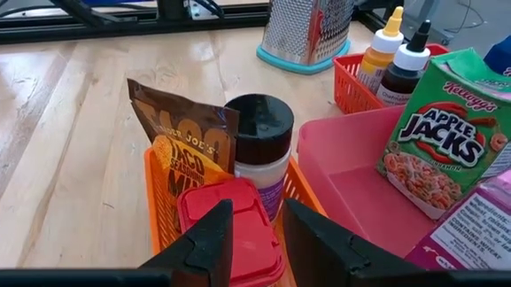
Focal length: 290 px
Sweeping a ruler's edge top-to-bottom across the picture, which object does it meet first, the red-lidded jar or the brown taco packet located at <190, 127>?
the brown taco packet
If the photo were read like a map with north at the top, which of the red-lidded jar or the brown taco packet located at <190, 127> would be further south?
the red-lidded jar
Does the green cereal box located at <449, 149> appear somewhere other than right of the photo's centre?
no
